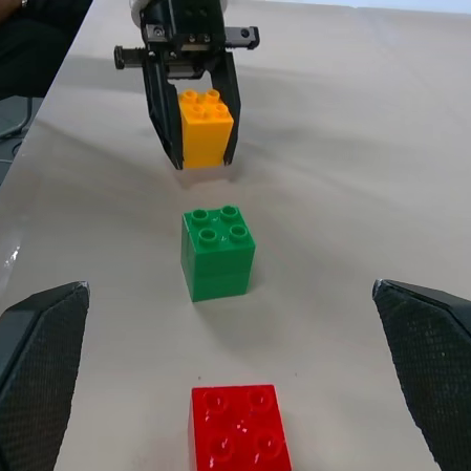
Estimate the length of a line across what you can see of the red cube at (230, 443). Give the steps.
Actual size: about 3.3 cm
Endpoints: (192, 444), (287, 443)
Apparent size = sqrt((287 - 192)^2 + (444 - 443)^2) = 95 px
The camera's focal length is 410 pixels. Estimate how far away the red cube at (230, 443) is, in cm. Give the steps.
Distance from the camera = focal length * actual size / apparent size = 410 * 3.3 / 95 = 14.2 cm
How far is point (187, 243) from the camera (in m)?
0.216
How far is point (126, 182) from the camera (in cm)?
29.6
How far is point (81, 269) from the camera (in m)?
0.235
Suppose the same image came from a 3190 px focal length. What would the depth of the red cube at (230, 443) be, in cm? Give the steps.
Distance from the camera = focal length * actual size / apparent size = 3190 * 3.3 / 95 = 110.8 cm
